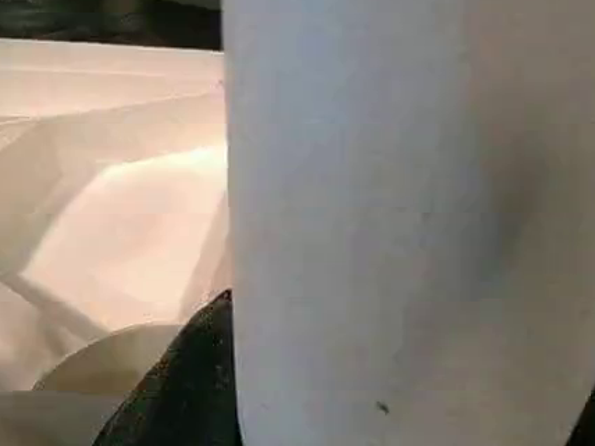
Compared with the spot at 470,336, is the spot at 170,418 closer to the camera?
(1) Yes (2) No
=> 2
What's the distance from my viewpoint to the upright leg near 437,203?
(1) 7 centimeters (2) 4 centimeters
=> 2
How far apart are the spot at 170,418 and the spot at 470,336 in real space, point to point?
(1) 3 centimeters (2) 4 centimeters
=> 2
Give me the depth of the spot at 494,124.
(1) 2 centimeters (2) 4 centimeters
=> 2
